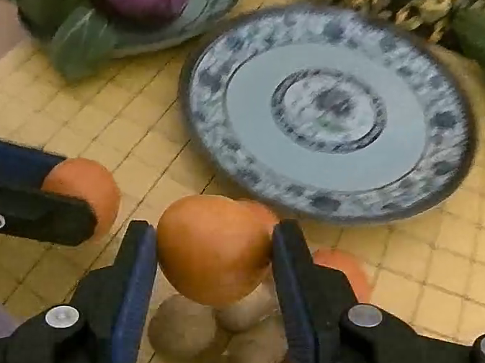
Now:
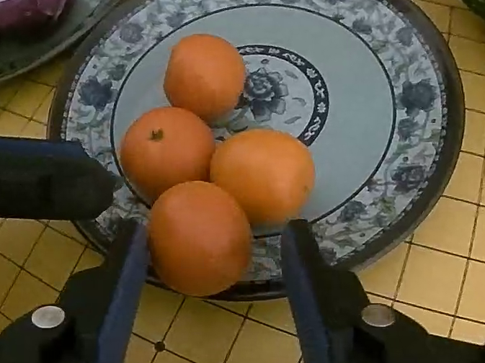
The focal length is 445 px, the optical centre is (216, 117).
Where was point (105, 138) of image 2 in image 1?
[220, 114]
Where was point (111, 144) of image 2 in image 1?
[225, 118]
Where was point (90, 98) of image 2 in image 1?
[205, 83]
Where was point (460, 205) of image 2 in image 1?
[472, 193]
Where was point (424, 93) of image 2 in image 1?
[449, 119]
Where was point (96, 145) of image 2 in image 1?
[213, 118]
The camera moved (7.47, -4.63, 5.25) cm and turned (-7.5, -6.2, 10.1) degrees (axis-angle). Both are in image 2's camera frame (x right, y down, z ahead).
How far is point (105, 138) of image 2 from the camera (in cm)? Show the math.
Same point in image 1: (220, 114)
Lens distortion: small
With the camera's turn undone = (220, 114) rotated by (7.5, 6.2, -10.1) degrees = (263, 50)
Parallax in x = 263 - 105 = 158 px
Pixels from centre = 263 - 216 = 47 px
Depth = (focal length * move right - pixels from centre * move ahead) / parallax = (445 * 7.47 - 47 * 5.25) / 158 = (3324.15 - 246.75) / 158 = 3077.4 / 158 = 19.5 cm
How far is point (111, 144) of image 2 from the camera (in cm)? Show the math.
Same point in image 1: (225, 118)
Lens distortion: small
With the camera's turn undone = (225, 118) rotated by (7.5, 6.2, -10.1) degrees = (268, 54)
Parallax in x = 268 - 111 = 157 px
Pixels from centre = 268 - 216 = 52 px
Depth = (focal length * move right - pixels from centre * move ahead) / parallax = (445 * 7.47 - 52 * 5.25) / 157 = (3324.15 - 273) / 157 = 3051.15 / 157 = 19.4 cm
